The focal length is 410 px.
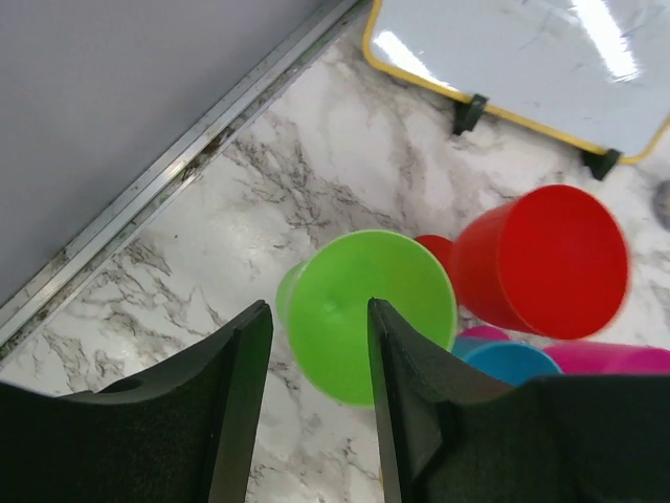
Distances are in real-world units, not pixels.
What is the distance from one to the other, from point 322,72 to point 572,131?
0.780 ft

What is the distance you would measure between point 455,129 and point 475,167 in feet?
0.140

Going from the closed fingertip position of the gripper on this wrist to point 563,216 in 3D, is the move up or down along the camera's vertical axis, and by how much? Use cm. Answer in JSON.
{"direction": "up", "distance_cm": 4.2}

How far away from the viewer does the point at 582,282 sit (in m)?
0.238

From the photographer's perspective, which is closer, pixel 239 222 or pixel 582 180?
pixel 239 222

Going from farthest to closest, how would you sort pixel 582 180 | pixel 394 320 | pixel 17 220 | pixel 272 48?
pixel 582 180 > pixel 272 48 > pixel 17 220 > pixel 394 320

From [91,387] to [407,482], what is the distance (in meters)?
0.319

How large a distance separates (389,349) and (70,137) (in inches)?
9.64

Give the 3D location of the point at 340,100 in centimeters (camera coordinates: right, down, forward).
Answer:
(0.2, -14.1, 36.9)

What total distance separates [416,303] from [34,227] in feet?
0.864

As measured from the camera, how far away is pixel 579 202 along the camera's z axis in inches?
8.82

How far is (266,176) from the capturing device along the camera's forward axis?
0.351 m

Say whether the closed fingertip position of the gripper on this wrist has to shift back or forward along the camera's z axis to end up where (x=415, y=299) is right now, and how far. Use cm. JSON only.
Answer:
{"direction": "forward", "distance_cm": 7.3}

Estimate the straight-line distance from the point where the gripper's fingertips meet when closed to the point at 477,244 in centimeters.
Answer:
12.1

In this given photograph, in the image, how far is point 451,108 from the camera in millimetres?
390

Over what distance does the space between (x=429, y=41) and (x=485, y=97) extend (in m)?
0.067

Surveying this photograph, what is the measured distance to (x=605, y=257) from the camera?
22.9cm

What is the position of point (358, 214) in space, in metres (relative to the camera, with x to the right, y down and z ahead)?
(0.017, -0.038, 0.365)

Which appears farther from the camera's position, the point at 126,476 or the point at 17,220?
the point at 17,220

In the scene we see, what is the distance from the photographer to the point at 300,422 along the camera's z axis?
0.343m

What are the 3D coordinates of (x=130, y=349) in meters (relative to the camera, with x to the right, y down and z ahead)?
(-0.164, 0.073, 0.321)

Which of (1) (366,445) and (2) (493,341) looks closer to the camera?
(2) (493,341)

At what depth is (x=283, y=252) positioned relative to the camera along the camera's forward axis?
0.350 meters

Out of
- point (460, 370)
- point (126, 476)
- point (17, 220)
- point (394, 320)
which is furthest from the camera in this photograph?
point (17, 220)

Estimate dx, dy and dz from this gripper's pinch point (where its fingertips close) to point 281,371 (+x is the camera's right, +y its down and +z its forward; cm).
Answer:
(-4.1, 7.7, 19.3)

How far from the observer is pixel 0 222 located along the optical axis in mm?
248

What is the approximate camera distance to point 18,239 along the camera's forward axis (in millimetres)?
276
